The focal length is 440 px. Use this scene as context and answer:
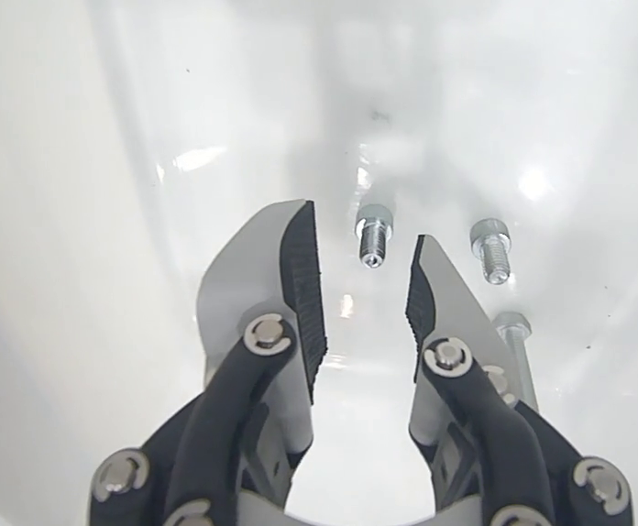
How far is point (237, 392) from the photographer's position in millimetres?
80

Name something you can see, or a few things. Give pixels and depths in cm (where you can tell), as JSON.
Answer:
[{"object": "short silver bolt", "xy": [375, 234], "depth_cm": 14.0}, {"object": "clear tray", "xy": [62, 126]}, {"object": "longer bolt", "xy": [520, 352]}]

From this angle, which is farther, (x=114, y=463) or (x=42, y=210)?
(x=42, y=210)

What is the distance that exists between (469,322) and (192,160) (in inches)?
3.86

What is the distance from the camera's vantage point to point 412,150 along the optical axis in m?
0.129

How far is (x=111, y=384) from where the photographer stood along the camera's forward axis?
23.7cm

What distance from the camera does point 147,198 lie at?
0.507 feet

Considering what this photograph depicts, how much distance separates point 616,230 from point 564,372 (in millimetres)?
77

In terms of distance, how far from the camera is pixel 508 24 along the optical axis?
0.103 m

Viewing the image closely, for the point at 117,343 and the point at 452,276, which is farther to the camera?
the point at 117,343

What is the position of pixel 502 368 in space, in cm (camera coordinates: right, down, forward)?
(3.8, 2.2, 9.0)

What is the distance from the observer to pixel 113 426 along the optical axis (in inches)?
10.53

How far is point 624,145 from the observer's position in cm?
11.7

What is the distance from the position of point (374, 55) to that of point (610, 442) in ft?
0.746

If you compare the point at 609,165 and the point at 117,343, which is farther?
the point at 117,343

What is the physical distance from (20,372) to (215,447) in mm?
212

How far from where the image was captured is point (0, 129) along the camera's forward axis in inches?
5.70

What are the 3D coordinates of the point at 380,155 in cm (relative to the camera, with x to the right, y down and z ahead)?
(1.9, -3.3, 13.2)
